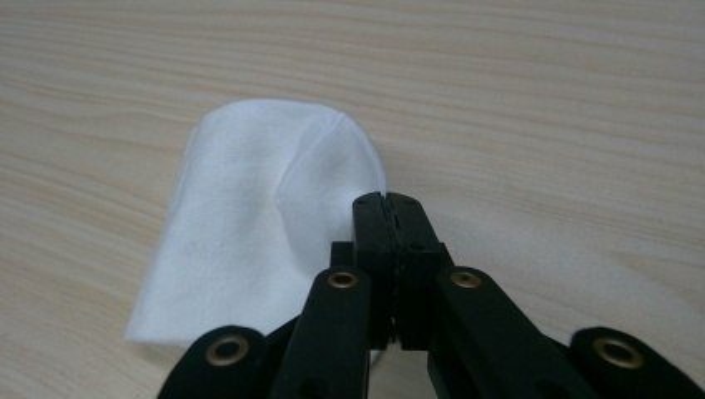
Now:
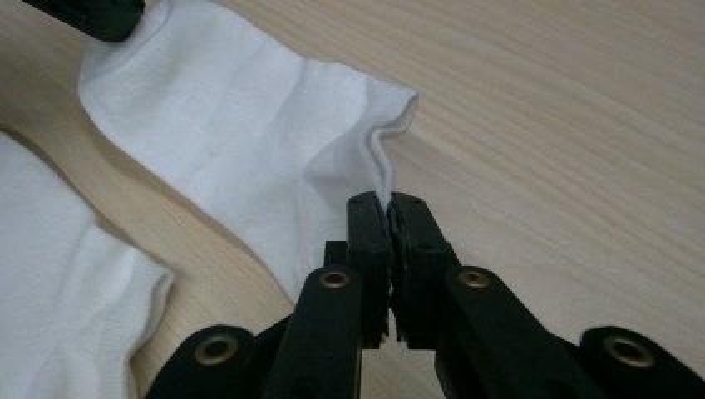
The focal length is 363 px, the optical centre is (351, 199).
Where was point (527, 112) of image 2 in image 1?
[277, 43]
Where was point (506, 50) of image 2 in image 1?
[255, 0]
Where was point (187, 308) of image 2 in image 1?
out of view
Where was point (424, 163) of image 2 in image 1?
[184, 119]
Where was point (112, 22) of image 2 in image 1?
out of view
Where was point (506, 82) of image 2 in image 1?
[256, 25]
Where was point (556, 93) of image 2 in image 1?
[302, 19]
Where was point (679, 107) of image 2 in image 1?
out of view
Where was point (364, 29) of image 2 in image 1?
[125, 27]
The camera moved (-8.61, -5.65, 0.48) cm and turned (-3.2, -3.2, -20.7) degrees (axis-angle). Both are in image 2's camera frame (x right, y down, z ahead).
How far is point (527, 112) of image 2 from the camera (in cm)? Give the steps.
Same point in image 1: (277, 43)
Lens distortion: small
Corrected for the turn = (277, 43) rotated by (3.2, 3.2, 20.7) degrees = (360, 7)
Parallax in x = 360 - 527 = -167 px
Pixels from centre = 360 - 351 = 9 px
Depth = (focal length * move right - pixels from centre * move ahead) / parallax = (363 * (-8.61) - 9 * 0.48) / (-167) = (-3125.43 - 4.32) / (-167) = -3129.75 / (-167) = 18.7 cm
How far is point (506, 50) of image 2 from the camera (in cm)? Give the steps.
Same point in image 1: (255, 0)
Lens distortion: small
Corrected for the turn = (255, 0) rotated by (3.2, 3.2, 20.7) degrees = (355, -44)
Parallax in x = 355 - 506 = -151 px
Pixels from centre = 355 - 351 = 4 px
Depth = (focal length * move right - pixels from centre * move ahead) / parallax = (363 * (-8.61) - 4 * 0.48) / (-151) = (-3125.43 - 1.92) / (-151) = -3127.35 / (-151) = 20.7 cm
